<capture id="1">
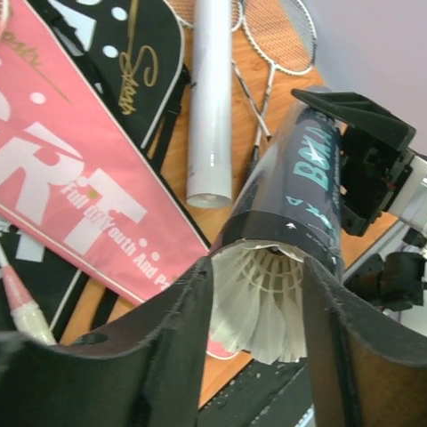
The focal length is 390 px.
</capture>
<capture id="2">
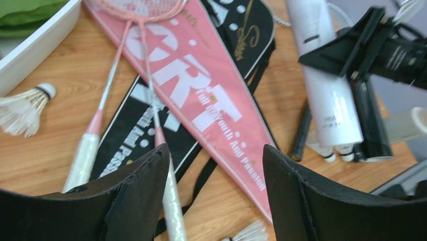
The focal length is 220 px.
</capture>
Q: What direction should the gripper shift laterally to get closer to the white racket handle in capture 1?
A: left
